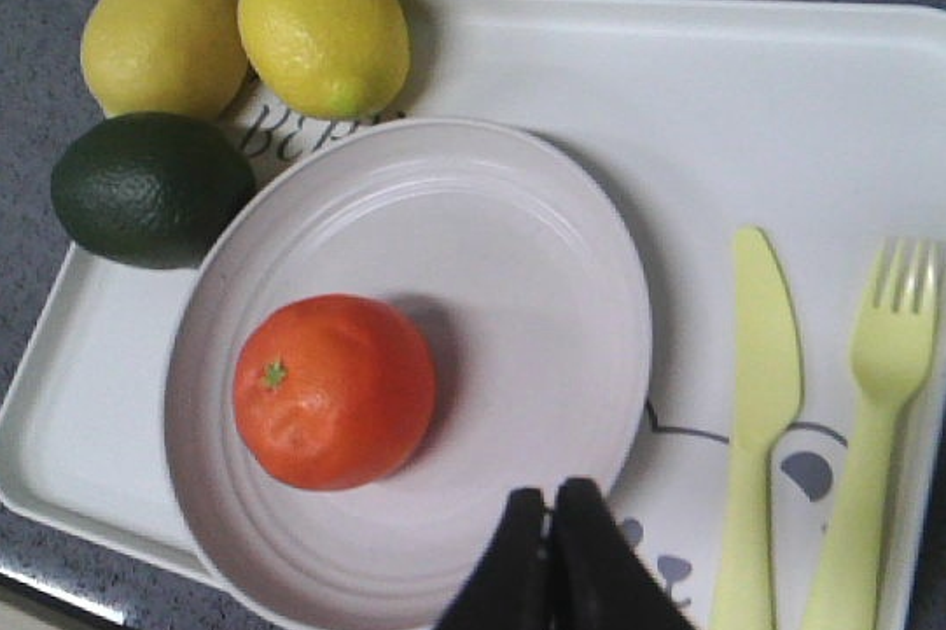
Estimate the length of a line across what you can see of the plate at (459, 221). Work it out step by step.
Actual size ≈ 19.4 cm
Edges: (191, 530), (608, 203)
Size in the image = √((608 − 191)² + (530 − 203)²) = 530 px
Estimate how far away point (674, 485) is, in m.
0.294
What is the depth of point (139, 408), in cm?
37.1
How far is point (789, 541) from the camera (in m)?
0.276
